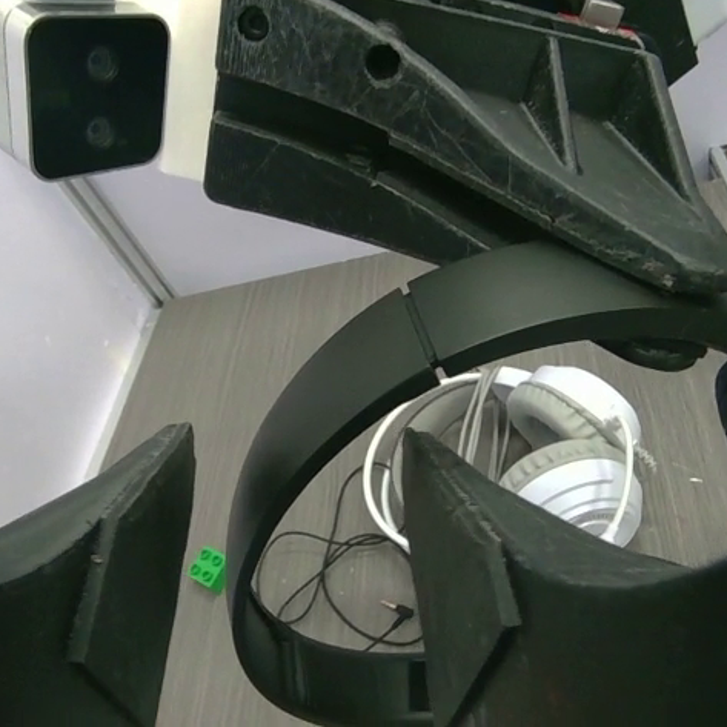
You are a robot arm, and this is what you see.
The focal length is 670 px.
Suppose the robot wants the black headphones at (526, 297) to leave its view as fast as possible. Should it rotate the camera left or right?
(a) right
(b) left
(b) left
Would the white over-ear headphones at (577, 423) lead if the white over-ear headphones at (577, 423) and the black headphones at (526, 297) got reeled in toward the camera together?
(a) no
(b) yes
(a) no
Which of right or left would make the claim 'the white over-ear headphones at (577, 423) isn't on the gripper's ___' a lie, judging by the camera view?
(a) right
(b) left
(a) right
Coming at the white over-ear headphones at (577, 423) from the side opposite the gripper: is that from the right or left in the image?
(a) left
(b) right
(b) right
With columns numbered from the left edge, is the column shift that would bring the black headphones at (526, 297) to the centre positive or negative?
(a) positive
(b) negative
(b) negative
